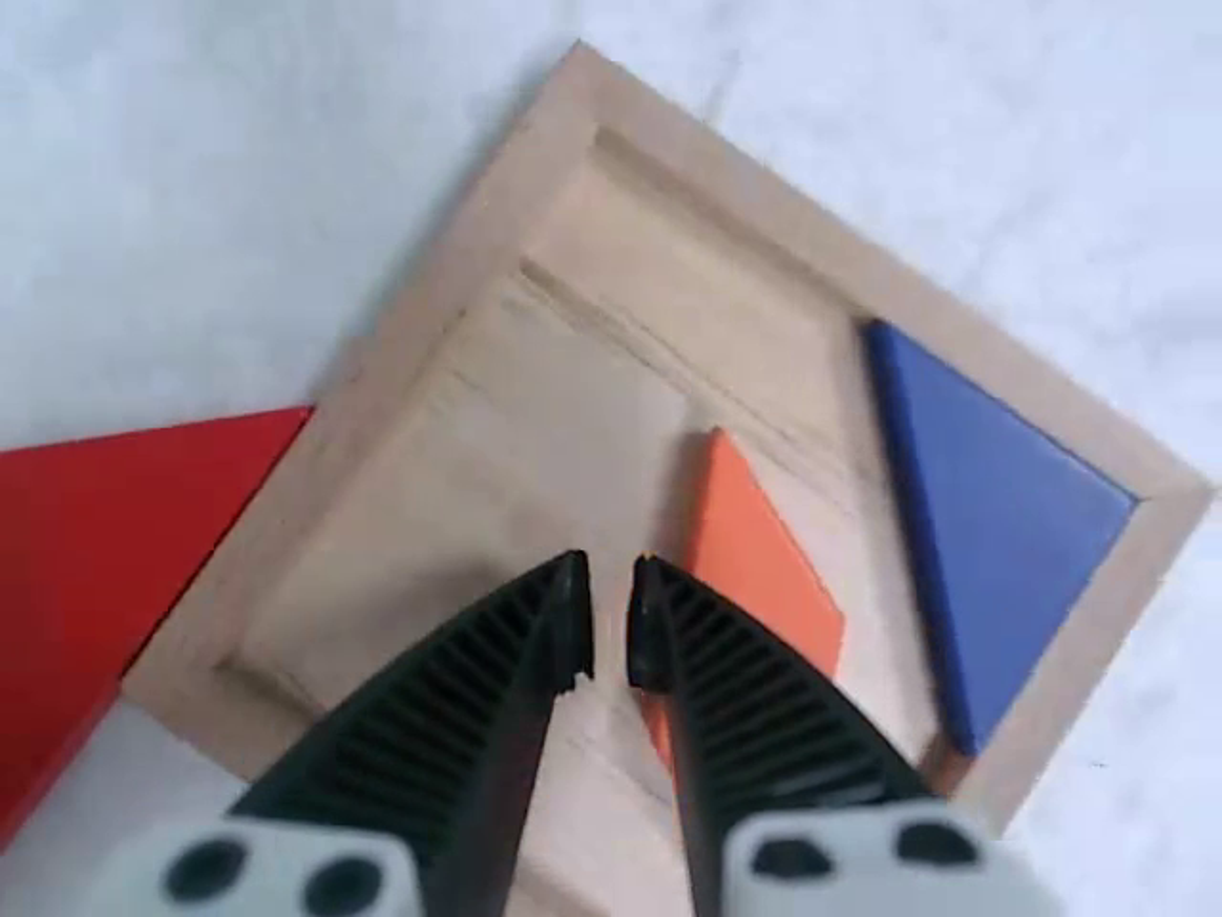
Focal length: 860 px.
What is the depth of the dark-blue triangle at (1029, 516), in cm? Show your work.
Real size ≈ 3.6 cm
Opposite edges: (907, 542), (1131, 495)
Apparent size = √((1131 − 907)² + (542 − 495)²) = 229 px
Depth = focal length × real size / apparent size = 860 × 3.6 / 229 = 13.5 cm
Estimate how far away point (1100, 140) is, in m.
0.142
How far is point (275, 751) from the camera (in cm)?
12.7
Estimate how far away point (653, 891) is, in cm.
13.1
